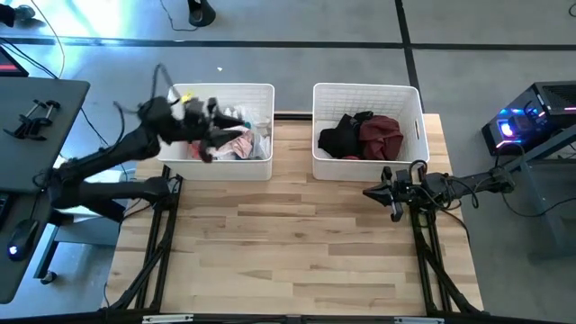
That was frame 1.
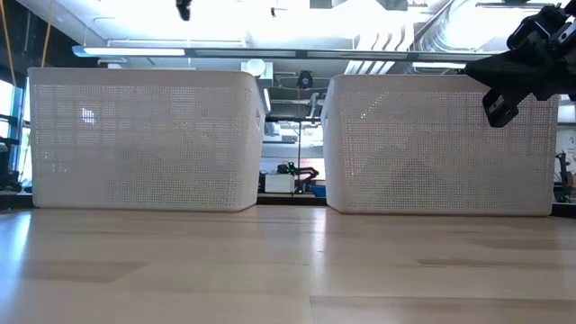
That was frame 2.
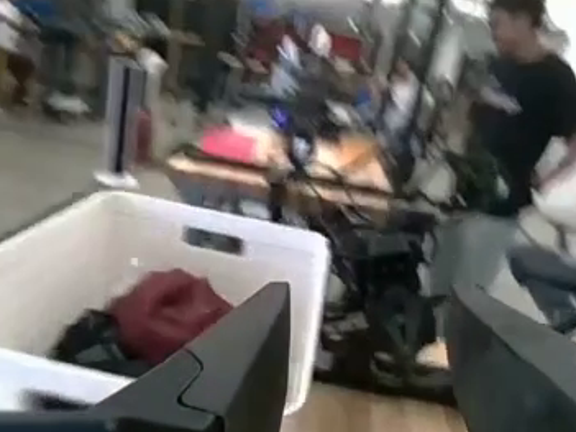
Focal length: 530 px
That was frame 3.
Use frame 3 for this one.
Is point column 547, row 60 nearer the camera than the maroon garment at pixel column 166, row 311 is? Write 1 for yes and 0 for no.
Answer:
0
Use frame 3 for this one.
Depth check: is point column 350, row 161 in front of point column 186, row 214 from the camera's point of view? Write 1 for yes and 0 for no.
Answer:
0
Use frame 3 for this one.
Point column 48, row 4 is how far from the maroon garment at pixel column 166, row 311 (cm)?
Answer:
534 cm
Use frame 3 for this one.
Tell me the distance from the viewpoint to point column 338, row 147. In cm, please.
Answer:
215 cm
